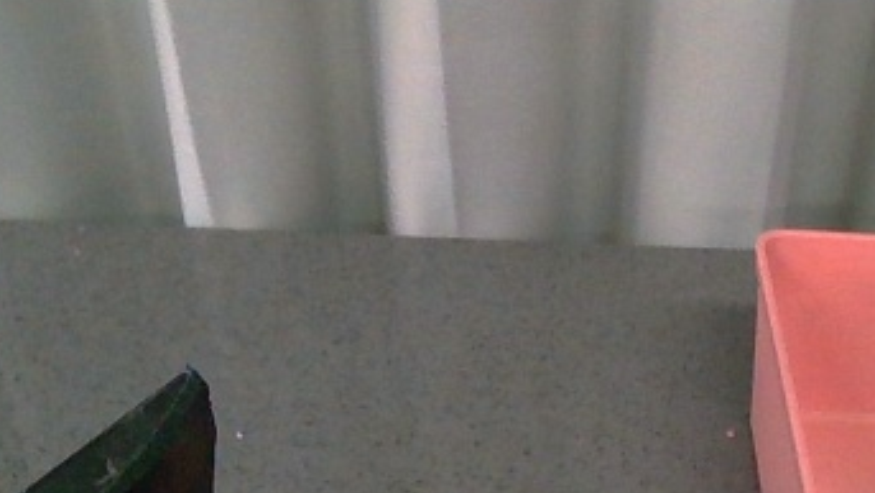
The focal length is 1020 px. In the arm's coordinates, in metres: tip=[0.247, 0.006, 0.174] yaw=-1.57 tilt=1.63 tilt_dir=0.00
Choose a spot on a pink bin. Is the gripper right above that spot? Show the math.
Pink bin: at (866, 420)
Spot straight below the gripper: below the picture
Offset right in the picture ≈ 0.154 m
Offset up in the picture ≈ 0.320 m
Picture right, in the arm's axes = (cos(yaw), sin(yaw)) = (cos(-1.57), sin(-1.57)) = (0.001, -1.000)
Picture up, in the arm's axes = (-sin(yaw), cos(yaw)) = (1.000, 0.001)
Move = offset right · picture right + offset up · picture up = 0.154 · (0.001, -1.000) + 0.320 · (1.000, 0.001) = (0.320, -0.154) m
Target = tip + move = (0.247, 0.006) + (0.320, -0.154) = (0.567, -0.148) m
Length of the move = √(0.320² + (-0.154)²) = 0.355 m
Lined up (within 0.02 m)? 0.355 ≥ 0.02, so no
